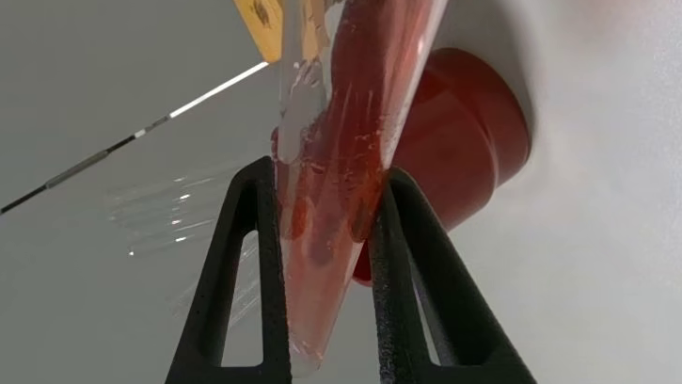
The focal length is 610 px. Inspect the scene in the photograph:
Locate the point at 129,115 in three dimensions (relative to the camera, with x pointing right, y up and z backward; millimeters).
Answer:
(-144, 52, -398)

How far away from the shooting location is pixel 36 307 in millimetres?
388

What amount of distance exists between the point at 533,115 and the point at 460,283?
183mm

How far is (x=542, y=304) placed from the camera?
0.343 m

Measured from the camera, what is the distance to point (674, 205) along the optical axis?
0.230 meters

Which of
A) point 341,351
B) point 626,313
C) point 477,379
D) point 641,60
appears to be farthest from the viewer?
point 341,351

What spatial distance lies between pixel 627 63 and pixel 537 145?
0.219 ft

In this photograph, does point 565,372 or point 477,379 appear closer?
point 477,379

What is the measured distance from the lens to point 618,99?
225 millimetres

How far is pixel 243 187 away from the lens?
0.403ft

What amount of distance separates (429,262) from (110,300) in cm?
35.4

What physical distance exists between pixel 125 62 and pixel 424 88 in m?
0.226

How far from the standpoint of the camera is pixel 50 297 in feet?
1.282

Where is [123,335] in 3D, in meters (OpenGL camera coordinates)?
(-0.154, -0.102, -0.415)

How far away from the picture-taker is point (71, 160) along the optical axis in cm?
38.5

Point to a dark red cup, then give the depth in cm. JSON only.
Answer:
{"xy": [457, 139], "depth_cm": 25.4}

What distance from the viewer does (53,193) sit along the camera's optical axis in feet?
1.258

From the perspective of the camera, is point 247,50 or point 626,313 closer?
point 626,313
